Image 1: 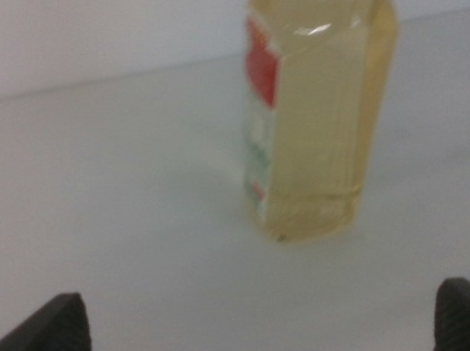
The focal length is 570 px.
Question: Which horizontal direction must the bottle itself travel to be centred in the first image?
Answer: left

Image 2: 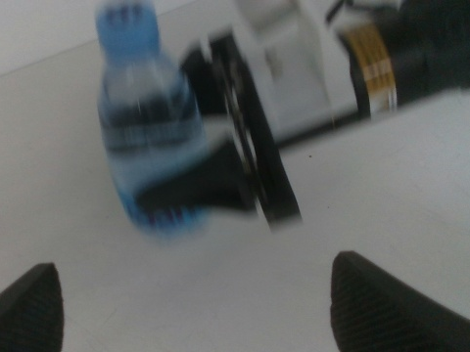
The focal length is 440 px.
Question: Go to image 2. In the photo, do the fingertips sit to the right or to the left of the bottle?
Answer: right

